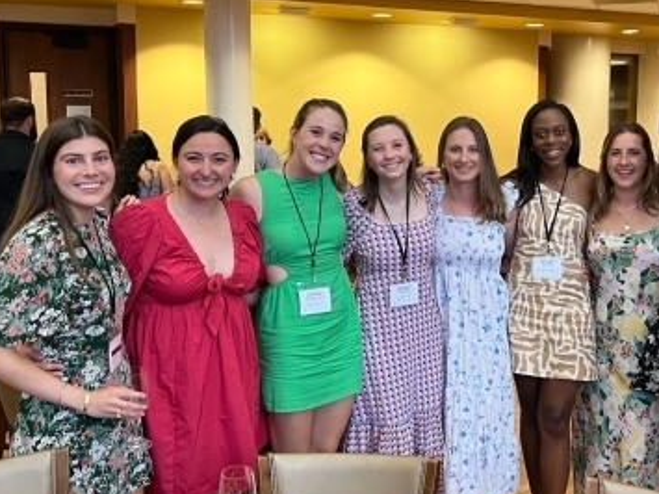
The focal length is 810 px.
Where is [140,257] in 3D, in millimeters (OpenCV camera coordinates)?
(-514, 26, 2296)

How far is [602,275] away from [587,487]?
45.7 inches

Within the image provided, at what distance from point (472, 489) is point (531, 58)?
7.60 meters

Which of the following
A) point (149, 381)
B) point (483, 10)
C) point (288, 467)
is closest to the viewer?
point (288, 467)

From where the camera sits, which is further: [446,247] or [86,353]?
[446,247]

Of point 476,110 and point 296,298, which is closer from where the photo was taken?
point 296,298

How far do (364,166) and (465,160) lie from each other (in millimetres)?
338

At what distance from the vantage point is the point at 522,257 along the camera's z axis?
9.18 feet

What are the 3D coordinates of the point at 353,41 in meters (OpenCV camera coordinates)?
(0.26, -2.21, 8.65)

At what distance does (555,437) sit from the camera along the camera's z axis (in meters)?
2.85

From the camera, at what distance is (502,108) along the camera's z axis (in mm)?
9404

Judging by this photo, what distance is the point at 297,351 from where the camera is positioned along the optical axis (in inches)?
99.1

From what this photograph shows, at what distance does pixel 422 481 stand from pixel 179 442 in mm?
792

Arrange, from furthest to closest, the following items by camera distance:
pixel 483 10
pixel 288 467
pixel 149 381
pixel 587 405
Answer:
pixel 483 10 > pixel 587 405 > pixel 149 381 > pixel 288 467

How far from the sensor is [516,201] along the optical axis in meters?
2.84

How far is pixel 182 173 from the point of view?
237 centimetres

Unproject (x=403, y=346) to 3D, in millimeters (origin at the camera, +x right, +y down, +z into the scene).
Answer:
(242, 322, 2635)

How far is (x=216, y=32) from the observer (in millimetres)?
5384

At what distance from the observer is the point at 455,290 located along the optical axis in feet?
8.88

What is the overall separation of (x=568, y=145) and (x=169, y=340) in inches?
60.4

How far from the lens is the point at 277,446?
2663mm

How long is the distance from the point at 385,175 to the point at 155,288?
806mm

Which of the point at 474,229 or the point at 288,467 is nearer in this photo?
the point at 288,467
